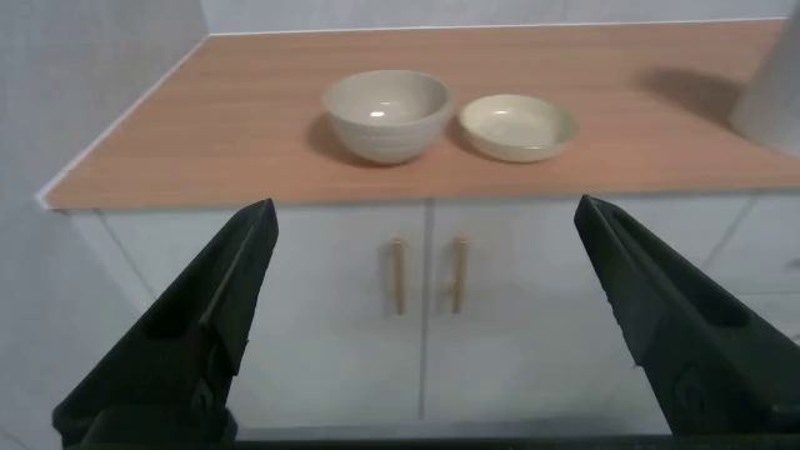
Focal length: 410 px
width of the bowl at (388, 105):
12.2 cm
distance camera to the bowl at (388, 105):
50.1 cm
